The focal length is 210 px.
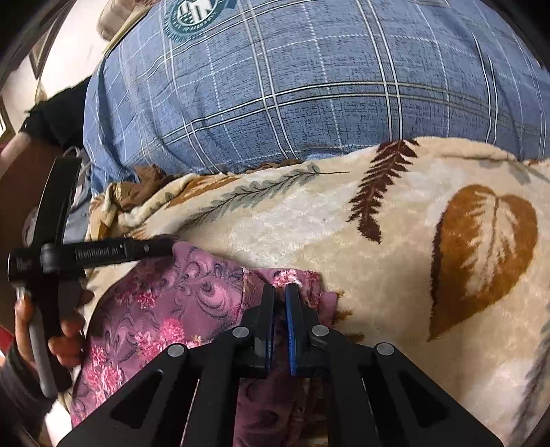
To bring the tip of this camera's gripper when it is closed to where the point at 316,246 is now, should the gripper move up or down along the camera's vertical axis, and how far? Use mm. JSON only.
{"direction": "up", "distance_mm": 28}

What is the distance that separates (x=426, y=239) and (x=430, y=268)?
26mm

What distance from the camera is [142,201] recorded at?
1.078ft

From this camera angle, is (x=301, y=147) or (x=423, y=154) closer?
(x=423, y=154)

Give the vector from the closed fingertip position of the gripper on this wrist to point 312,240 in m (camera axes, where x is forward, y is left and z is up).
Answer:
(0.038, -0.026, 0.032)

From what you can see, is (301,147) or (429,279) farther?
(301,147)

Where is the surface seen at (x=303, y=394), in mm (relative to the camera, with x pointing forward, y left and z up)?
(78, -12, -74)

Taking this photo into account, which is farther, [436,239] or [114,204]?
[114,204]

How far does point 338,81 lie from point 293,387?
284 mm

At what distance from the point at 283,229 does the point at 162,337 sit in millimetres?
131

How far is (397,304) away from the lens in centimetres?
10.9

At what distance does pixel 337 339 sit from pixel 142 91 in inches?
18.33

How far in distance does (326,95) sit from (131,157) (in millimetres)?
404

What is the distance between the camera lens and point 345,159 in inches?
9.76

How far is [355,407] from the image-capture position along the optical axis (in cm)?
4.1

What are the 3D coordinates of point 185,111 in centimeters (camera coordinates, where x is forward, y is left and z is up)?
(27.4, 14.8, 19.8)

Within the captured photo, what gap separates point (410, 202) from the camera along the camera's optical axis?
16.0 centimetres

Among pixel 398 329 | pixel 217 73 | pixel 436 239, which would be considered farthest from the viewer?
pixel 217 73

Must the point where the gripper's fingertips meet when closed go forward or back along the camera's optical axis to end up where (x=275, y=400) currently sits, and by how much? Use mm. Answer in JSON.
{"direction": "back", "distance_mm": 54}

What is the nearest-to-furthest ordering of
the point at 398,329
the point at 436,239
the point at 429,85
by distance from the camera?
1. the point at 398,329
2. the point at 436,239
3. the point at 429,85

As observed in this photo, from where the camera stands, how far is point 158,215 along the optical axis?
1.021 feet

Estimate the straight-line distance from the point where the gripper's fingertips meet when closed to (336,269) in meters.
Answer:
0.044

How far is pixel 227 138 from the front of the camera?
284mm

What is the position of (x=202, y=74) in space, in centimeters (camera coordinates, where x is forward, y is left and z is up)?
(23.4, 11.4, 24.1)

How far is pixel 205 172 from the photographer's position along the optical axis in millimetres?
338

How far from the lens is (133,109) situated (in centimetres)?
29.7

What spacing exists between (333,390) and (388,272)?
99 millimetres
